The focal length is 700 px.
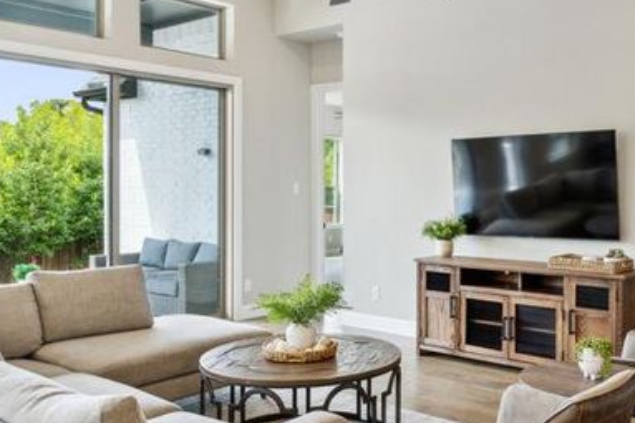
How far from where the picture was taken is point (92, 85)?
20.7ft

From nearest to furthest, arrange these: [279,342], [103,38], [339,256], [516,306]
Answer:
[279,342], [516,306], [103,38], [339,256]

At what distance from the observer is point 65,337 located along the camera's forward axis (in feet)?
14.9

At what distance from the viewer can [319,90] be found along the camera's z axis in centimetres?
785

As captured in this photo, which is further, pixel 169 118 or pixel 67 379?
pixel 169 118

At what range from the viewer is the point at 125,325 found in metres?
4.74

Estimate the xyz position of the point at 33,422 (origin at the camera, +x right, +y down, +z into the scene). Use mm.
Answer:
(-776, 585, 2136)

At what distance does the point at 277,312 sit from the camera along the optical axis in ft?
11.7

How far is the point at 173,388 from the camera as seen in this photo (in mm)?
4312

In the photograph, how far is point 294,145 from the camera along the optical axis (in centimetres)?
779

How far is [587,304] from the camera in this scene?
4.77 metres

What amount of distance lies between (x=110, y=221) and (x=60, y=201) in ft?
1.51

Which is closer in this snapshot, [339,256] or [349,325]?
[349,325]

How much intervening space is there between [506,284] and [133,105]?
3.69 metres

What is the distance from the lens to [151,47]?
21.7 feet

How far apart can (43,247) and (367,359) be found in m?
3.52

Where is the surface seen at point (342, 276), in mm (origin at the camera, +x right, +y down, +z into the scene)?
(308, 681, 7585)

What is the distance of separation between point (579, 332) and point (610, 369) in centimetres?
202

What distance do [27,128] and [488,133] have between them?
12.3ft

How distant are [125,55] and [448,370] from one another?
153 inches

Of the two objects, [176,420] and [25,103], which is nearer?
[176,420]

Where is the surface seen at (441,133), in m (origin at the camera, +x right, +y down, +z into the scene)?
(1.14, -0.71, 6.14)

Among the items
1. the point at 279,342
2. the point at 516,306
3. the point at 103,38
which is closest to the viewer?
the point at 279,342
